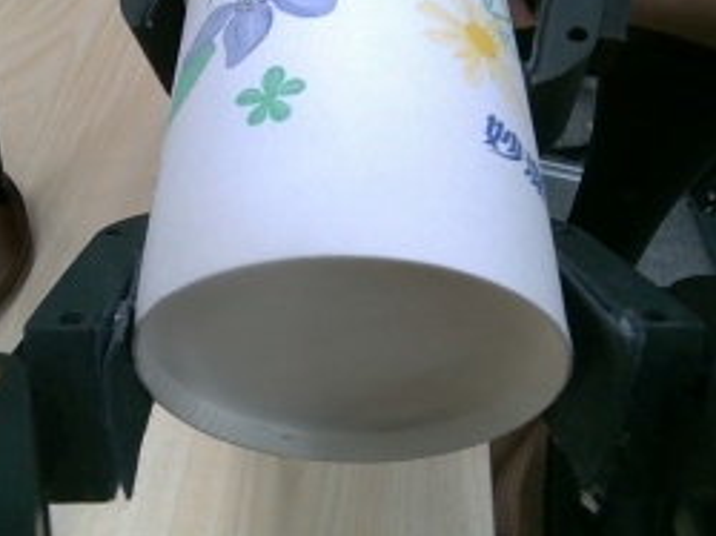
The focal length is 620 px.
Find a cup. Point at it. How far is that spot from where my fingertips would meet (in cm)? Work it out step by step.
Where the fingertips would meet: pixel (331, 253), depth ~ 11.2 cm
Cup: pixel (350, 176), depth ~ 6.3 cm
Forward = object depth - fingertip depth = 6.3 - 11.2 = -4.9 cm
Right of the fingertips ~ -0.3 cm
Down from the fingertips ~ -1.1 cm
Total distance = sqrt(forward**2 + right**2 + down**2) = sqrt((-4.9)**2 + (-0.3)**2 + (-1.1)**2) = 5.0 cm
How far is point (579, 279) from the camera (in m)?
0.08
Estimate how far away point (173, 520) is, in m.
0.20
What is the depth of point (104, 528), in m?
0.19
